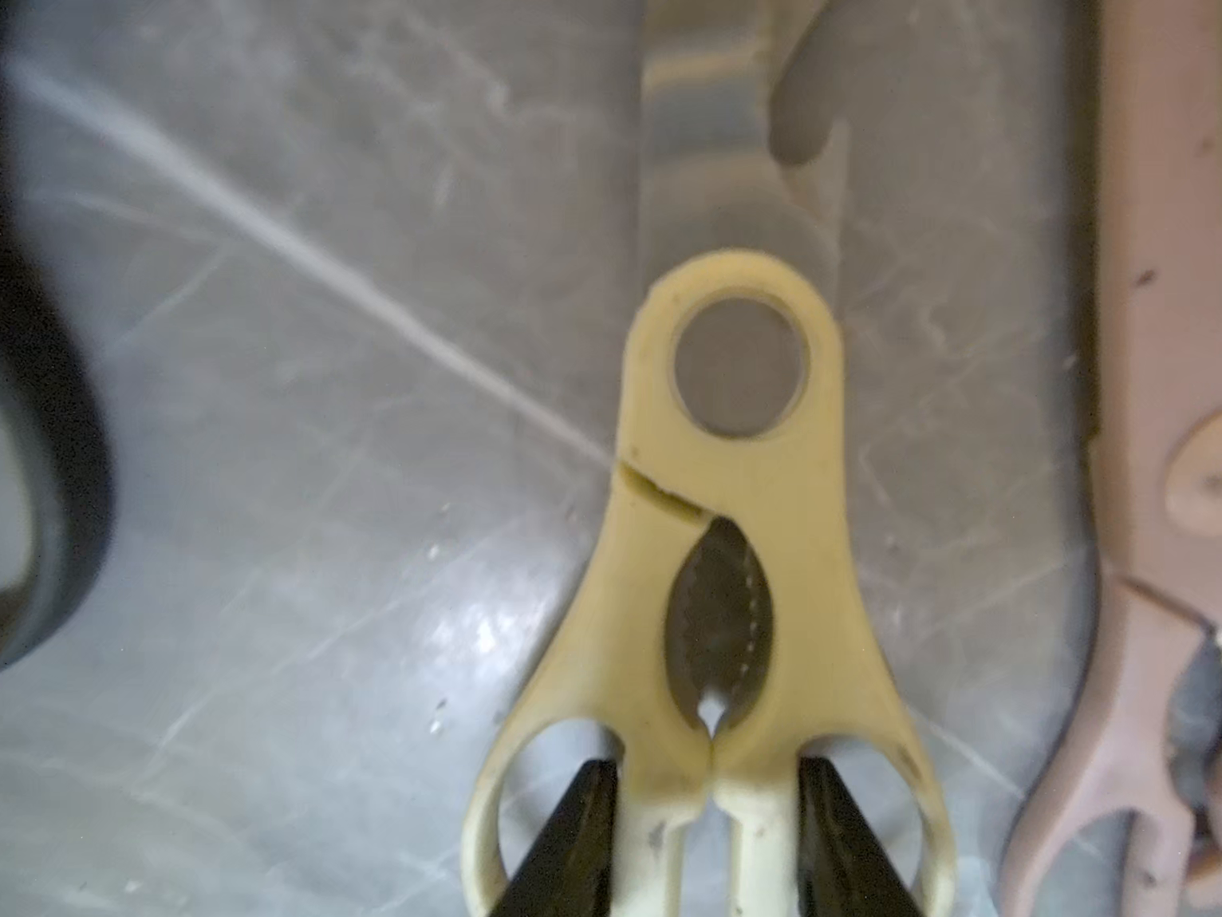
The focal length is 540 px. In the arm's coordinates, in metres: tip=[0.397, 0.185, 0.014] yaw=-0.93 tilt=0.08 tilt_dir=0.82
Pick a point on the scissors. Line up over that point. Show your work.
Scissors: pixel (1208, 444)
Where the gripper would land: (694, 787)
Error right in the image ≈ 0.069 m
Error up in the image ≈ 0.059 m
Image right, in the arm's axes = (cos(yaw), sin(yaw)) = (cos(-0.93), sin(-0.93)) = (0.598, -0.802)
Image up, in the arm's axes = (-sin(yaw), cos(yaw)) = (0.802, 0.598)
Move = error right * image right + error up * image up = 0.069 * (0.598, -0.802) + 0.059 * (0.802, 0.598) = (0.089, -0.020) m
Goal = tip + move = (0.397, 0.185) + (0.089, -0.020) = (0.486, 0.165) m
Length of the move = sqrt(0.089^2 + (-0.020)^2) = 0.091 m
Lined up already (within 0.02 m)? 0.091 >= 0.02, so no
